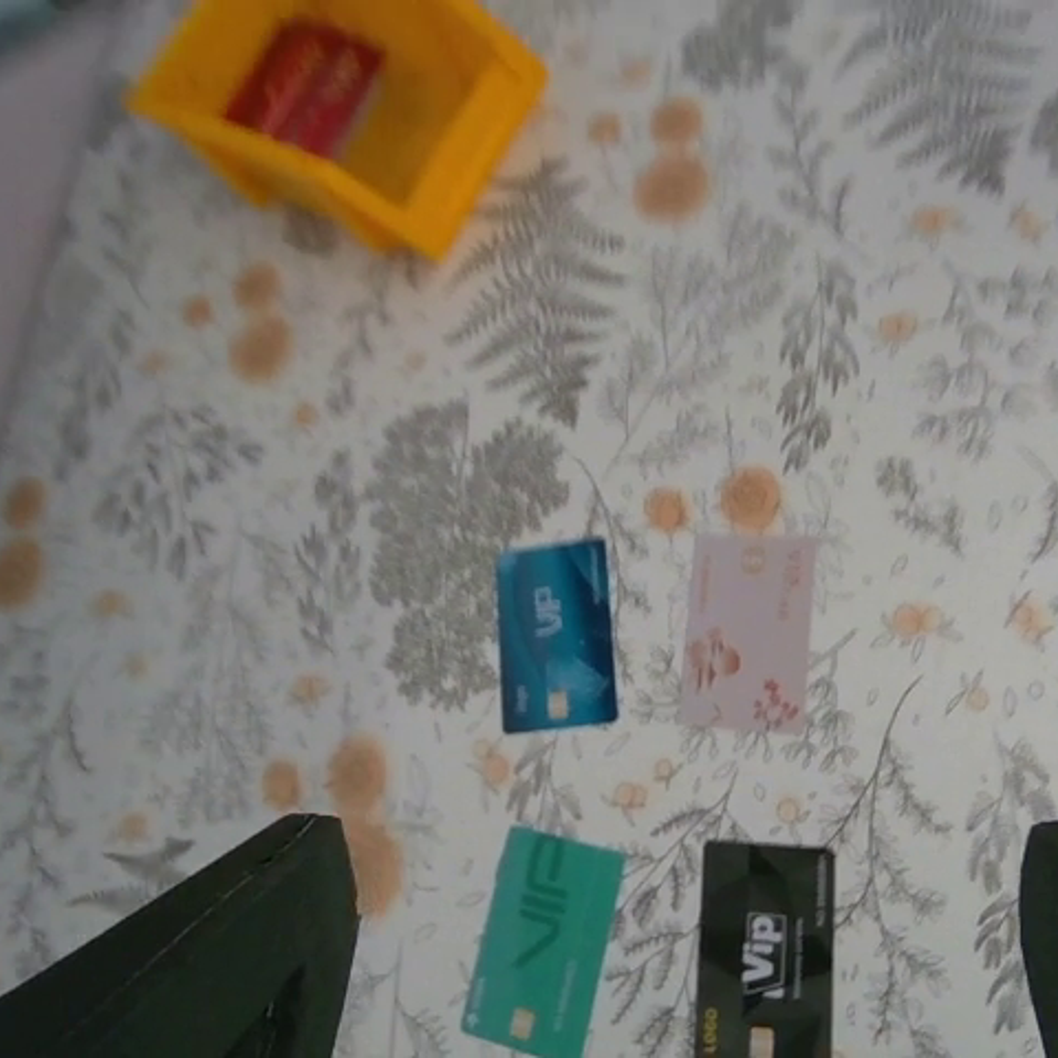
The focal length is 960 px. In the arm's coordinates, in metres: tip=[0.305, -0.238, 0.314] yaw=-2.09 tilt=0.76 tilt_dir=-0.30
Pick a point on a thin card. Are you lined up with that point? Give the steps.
Thin card: pixel (748, 600)
Going straight down, the gripper lands at: (855, 836)
Error right in the picture ≈ -0.040 m
Error up in the picture ≈ 0.099 m
Picture right, in the arm's axes = (cos(yaw), sin(yaw)) = (cos(-2.09), sin(-2.09)) = (-0.496, -0.868)
Picture up, in the arm's axes = (-sin(yaw), cos(yaw)) = (0.868, -0.496)
Move = error right · picture right + error up · picture up = -0.040 · (-0.496, -0.868) + 0.099 · (0.868, -0.496) = (0.106, -0.014) m
New position = tip + move = (0.305, -0.238) + (0.106, -0.014) = (0.411, -0.252) m
Distance to move = √(0.106² + (-0.014)²) = 0.107 m
Lined up (within 0.02 m)? 0.107 ≥ 0.02, so no
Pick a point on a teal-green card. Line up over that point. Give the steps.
Teal-green card: pixel (560, 876)
Going straight down, the gripper lands at: (855, 836)
Error right in the picture ≈ -0.124 m
Error up in the picture ≈ -0.015 m
Picture right, in the arm's axes = (cos(yaw), sin(yaw)) = (cos(-2.09), sin(-2.09)) = (-0.496, -0.868)
Picture up, in the arm's axes = (-sin(yaw), cos(yaw)) = (0.868, -0.496)
Move = error right · picture right + error up · picture up = -0.124 · (-0.496, -0.868) + (-0.015) · (0.868, -0.496) = (0.048, 0.115) m
New position = tip + move = (0.305, -0.238) + (0.048, 0.115) = (0.353, -0.123) m
Distance to move = √(0.048² + 0.115²) = 0.125 m
Lined up before the move (within 0.02 m)? 0.125 ≥ 0.02, so no
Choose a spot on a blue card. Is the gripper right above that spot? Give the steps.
Blue card: pixel (554, 578)
Going straight down, the gripper lands at: (855, 836)
Error right in the picture ≈ -0.130 m
Error up in the picture ≈ 0.115 m
Picture right, in the arm's axes = (cos(yaw), sin(yaw)) = (cos(-2.09), sin(-2.09)) = (-0.496, -0.868)
Picture up, in the arm's axes = (-sin(yaw), cos(yaw)) = (0.868, -0.496)
Move = error right · picture right + error up · picture up = -0.130 · (-0.496, -0.868) + 0.115 · (0.868, -0.496) = (0.164, 0.056) m
New position = tip + move = (0.305, -0.238) + (0.164, 0.056) = (0.469, -0.182) m
Distance to move = √(0.164² + 0.056²) = 0.173 m
Lined up (within 0.02 m)? 0.173 ≥ 0.02, so no
